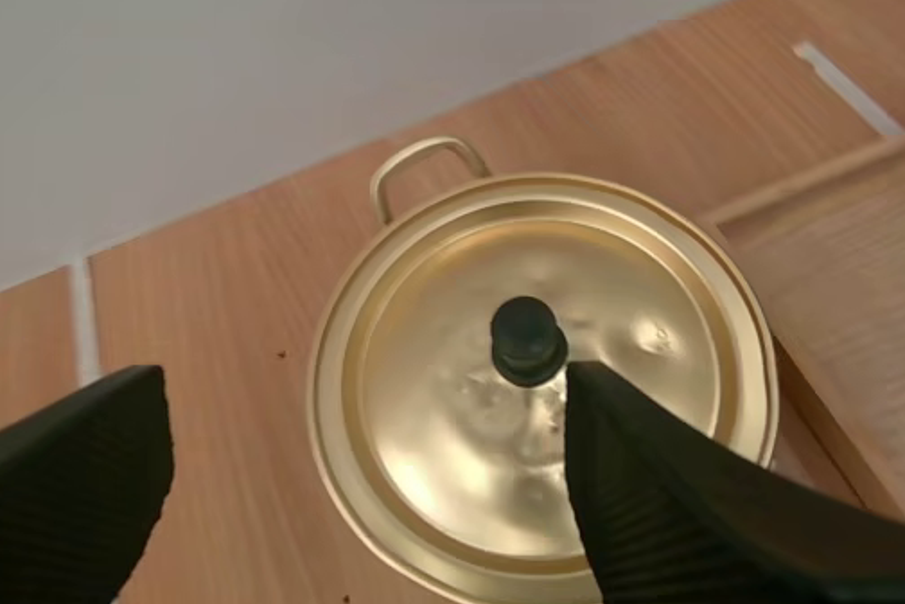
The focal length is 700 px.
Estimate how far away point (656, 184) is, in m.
0.378
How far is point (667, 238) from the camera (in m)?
0.276
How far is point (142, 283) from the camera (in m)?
0.407
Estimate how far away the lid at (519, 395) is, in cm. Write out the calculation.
True span ≈ 16.9 cm
Opposite edges: (359, 539), (702, 232)
Span in pixels = sqrt((702 - 359)^2 + (539 - 232)^2) = 460 px
Depth = focal length * true span / span in pixels = 700 * 16.9 / 460 = 25.7 cm
